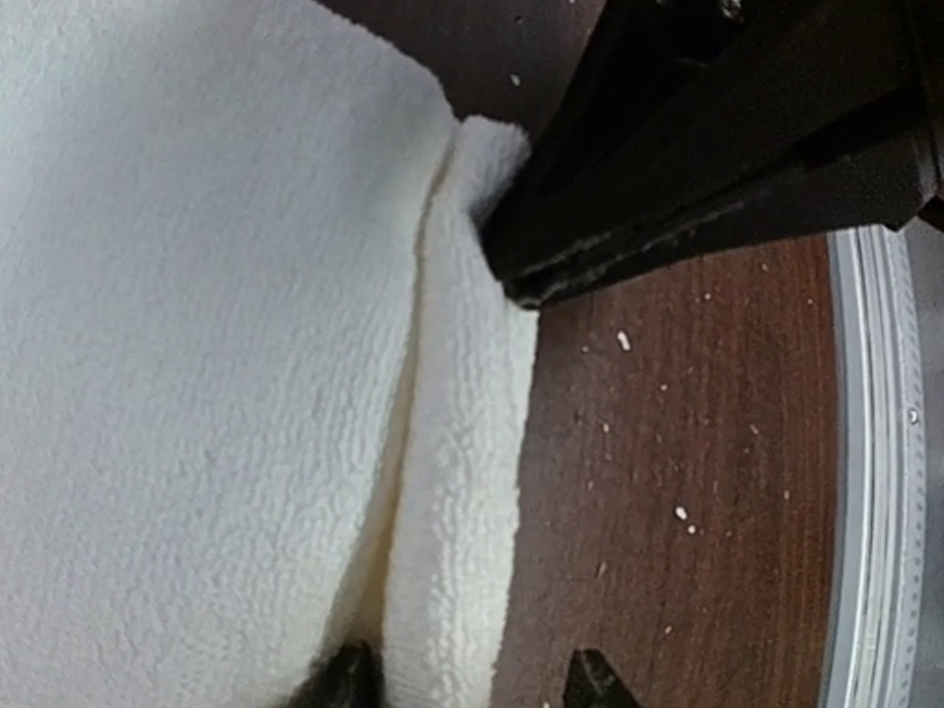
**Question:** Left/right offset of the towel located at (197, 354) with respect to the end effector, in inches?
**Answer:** For the towel located at (197, 354): 1.6 in left.

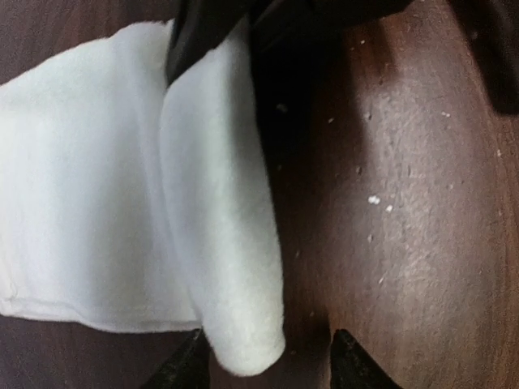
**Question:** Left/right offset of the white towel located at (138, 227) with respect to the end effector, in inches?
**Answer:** For the white towel located at (138, 227): 2.1 in left.

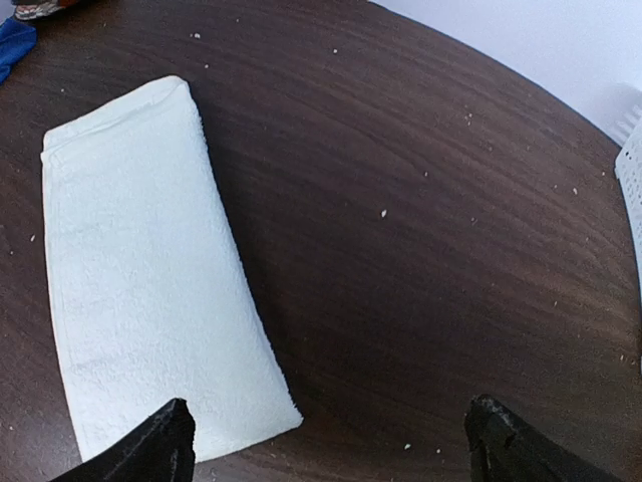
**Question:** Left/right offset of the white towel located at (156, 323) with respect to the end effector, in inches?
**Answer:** For the white towel located at (156, 323): 3.7 in left.

